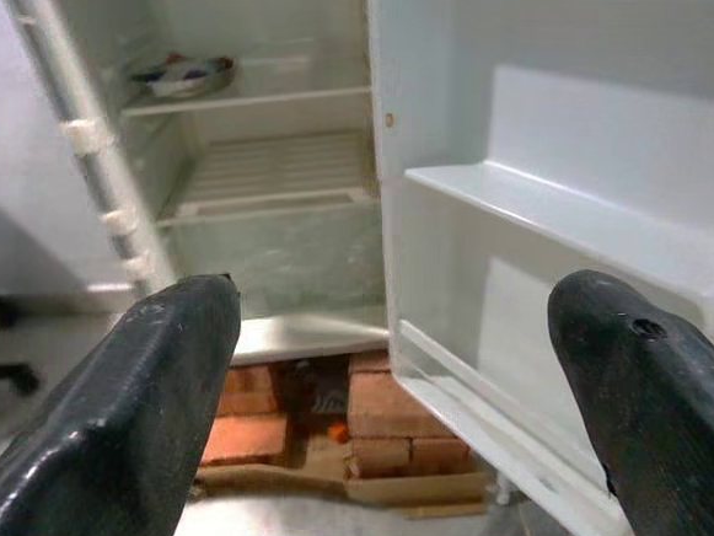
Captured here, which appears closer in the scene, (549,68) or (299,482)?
(549,68)

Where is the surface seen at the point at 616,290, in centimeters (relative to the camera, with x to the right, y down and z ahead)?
(4.5, 0.4, 8.5)

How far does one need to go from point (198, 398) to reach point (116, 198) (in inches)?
25.48

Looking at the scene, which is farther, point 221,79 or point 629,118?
point 221,79

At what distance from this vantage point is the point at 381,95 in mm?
473

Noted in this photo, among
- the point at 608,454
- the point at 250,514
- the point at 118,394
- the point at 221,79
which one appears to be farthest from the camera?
the point at 250,514

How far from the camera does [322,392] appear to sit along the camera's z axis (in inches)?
39.97

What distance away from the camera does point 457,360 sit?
0.607 metres

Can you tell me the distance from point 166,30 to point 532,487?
2.940ft

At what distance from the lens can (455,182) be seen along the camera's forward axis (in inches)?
19.14

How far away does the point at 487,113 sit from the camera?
18.81 inches

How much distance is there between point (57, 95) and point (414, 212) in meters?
0.426

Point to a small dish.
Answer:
(181, 73)

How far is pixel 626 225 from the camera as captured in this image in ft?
1.281

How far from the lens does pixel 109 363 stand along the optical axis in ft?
0.212

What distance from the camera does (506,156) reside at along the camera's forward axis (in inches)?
19.00

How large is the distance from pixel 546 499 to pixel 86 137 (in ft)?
2.220

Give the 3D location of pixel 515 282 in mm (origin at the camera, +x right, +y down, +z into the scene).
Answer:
(172, 16, 537)
